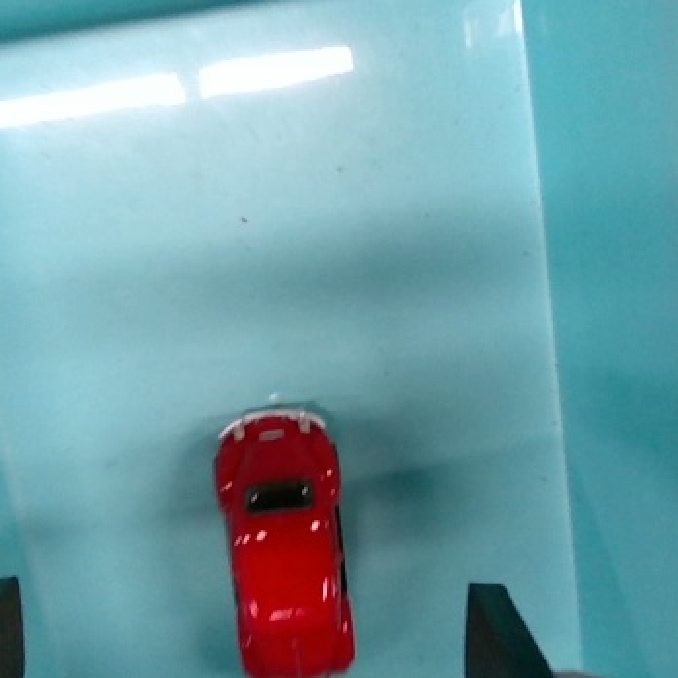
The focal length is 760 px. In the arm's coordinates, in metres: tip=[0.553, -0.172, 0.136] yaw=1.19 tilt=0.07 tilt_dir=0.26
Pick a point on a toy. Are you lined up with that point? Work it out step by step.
Toy: pixel (277, 466)
Spot straight below the gripper: (255, 445)
Offset right in the picture ≈ 0.007 m
Offset up in the picture ≈ -0.005 m
Picture right, in the arm's axes = (cos(yaw), sin(yaw)) = (cos(1.19), sin(1.19)) = (0.372, 0.928)
Picture up, in the arm's axes = (-sin(yaw), cos(yaw)) = (-0.928, 0.372)
Move = offset right · picture right + offset up · picture up = 0.007 · (0.372, 0.928) + (-0.005) · (-0.928, 0.372) = (0.007, 0.005) m
Goal = tip + move = (0.553, -0.172) + (0.007, 0.005) = (0.560, -0.167) m
Distance to move = √(0.007² + 0.005²) = 0.009 m
Lined up (within 0.02 m)? 0.009 < 0.02, so yes
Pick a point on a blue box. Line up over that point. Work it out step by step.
Blue box: pixel (90, 160)
Spot straight below the gripper: (255, 445)
Offset right in the picture ≈ -0.057 m
Offset up in the picture ≈ 0.101 m
Picture right, in the arm's axes = (cos(yaw), sin(yaw)) = (cos(1.19), sin(1.19)) = (0.372, 0.928)
Picture up, in the arm's axes = (-sin(yaw), cos(yaw)) = (-0.928, 0.372)
Move = offset right · picture right + offset up · picture up = -0.057 · (0.372, 0.928) + 0.101 · (-0.928, 0.372) = (-0.115, -0.015) m
Goal = tip + move = (0.553, -0.172) + (-0.115, -0.015) = (0.438, -0.187) m
Distance to move = √((-0.115)² + (-0.015)²) = 0.116 m
Already lined up (within 0.02 m)? 0.116 ≥ 0.02, so no
